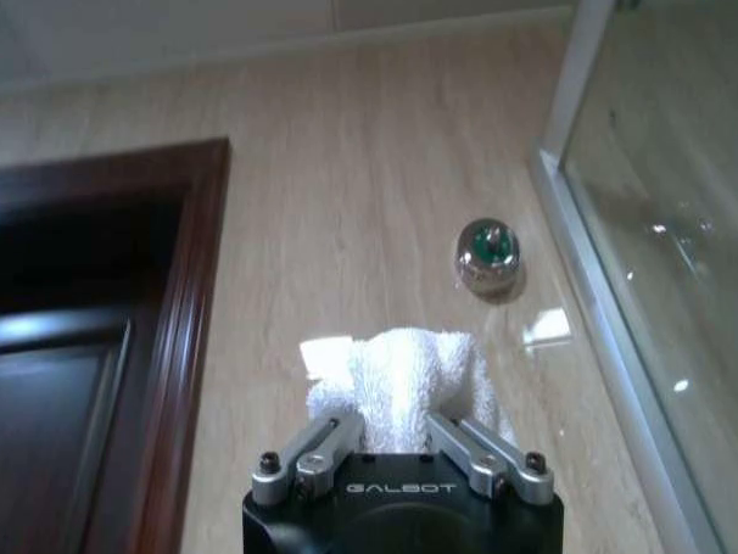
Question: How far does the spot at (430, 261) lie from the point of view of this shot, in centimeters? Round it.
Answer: 49 cm

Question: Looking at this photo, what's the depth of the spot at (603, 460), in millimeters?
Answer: 344 mm

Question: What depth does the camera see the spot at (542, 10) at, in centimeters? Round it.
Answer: 71 cm

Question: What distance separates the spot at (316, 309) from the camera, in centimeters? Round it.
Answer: 47 cm

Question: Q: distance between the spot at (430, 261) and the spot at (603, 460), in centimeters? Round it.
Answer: 24 cm

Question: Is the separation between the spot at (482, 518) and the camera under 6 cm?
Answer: no

